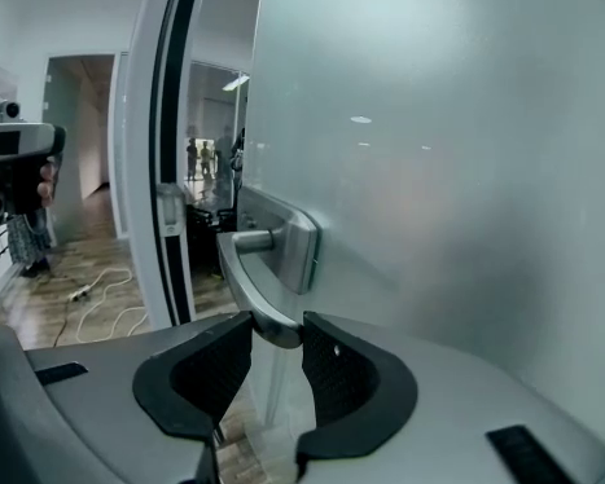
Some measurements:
The picture puts the surface at <127, 202> at a depth of 166 mm.
The estimated depth of the surface at <127, 333> from the camera is 873 mm.
By my estimate, the surface at <143, 132> is 148 mm from the camera.
The distance between the lens and the surface at <127, 140> is 141 mm.
Straight-line distance, the surface at <301, 269> to the surface at <127, 202>: 208 mm.
The camera is separated from the surface at <301, 269> by 167 mm.
